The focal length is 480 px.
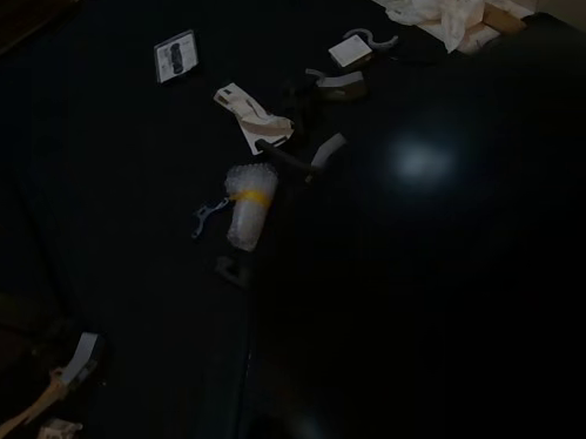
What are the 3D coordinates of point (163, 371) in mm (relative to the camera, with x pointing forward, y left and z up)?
(783, 209, -247)

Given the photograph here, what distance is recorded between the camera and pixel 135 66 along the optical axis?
114.3 centimetres

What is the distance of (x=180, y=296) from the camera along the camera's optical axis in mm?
834

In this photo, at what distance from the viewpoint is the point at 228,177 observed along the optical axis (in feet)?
2.82

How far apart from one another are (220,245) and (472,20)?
0.65m

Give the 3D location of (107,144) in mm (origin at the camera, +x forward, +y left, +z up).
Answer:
(1049, 402, 161)

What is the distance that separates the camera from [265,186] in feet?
2.74

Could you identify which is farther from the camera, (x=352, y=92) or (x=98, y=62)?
(x=98, y=62)

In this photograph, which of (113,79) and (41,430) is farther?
(113,79)

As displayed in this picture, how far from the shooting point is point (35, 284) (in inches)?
33.18

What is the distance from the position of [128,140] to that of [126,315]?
391 millimetres

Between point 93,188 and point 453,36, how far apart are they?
789 mm

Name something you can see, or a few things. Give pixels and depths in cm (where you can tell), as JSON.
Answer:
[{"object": "small framed card", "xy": [176, 55], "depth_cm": 110.4}, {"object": "crumpled white wrapper", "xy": [253, 114], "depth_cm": 93.1}, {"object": "clear bottle", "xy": [249, 204]}]

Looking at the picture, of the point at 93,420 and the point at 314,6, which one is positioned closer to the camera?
the point at 93,420

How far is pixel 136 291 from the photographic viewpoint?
863 mm

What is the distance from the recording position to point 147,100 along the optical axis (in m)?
1.08

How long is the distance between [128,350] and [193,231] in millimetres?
230

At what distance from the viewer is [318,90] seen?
0.93 m
